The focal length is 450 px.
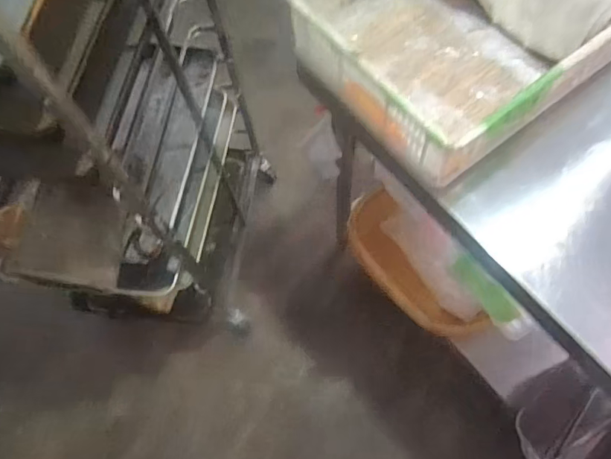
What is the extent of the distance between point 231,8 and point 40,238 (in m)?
1.599

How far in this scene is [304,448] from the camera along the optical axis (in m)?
1.332

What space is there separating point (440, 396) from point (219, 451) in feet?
2.257

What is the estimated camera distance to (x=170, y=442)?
138.0 cm

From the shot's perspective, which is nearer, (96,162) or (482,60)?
(96,162)

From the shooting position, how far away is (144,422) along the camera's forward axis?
1.412m

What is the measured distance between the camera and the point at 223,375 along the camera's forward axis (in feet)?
4.665

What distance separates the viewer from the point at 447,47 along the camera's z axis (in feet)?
2.792

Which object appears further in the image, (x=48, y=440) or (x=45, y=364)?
(x=45, y=364)

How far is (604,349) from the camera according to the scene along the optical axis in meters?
1.408

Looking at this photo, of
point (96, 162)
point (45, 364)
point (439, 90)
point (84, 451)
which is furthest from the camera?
point (45, 364)

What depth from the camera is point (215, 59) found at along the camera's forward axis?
1.229 m

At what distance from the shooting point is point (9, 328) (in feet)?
5.008

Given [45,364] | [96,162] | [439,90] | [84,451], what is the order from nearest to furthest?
[96,162] < [439,90] < [84,451] < [45,364]

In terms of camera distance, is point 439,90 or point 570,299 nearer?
point 439,90

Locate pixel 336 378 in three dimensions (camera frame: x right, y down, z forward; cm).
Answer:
(10.4, 47.7, 139.2)

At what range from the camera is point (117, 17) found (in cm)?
80.9

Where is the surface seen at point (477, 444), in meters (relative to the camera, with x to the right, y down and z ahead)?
(0.530, 0.659, 1.270)

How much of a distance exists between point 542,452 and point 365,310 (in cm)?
64.4

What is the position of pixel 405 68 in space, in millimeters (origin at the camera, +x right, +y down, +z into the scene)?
(193, -297, 854)

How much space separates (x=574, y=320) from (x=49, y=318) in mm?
1796

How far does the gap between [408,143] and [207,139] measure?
0.617 metres

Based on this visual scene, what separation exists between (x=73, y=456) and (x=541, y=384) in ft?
4.447
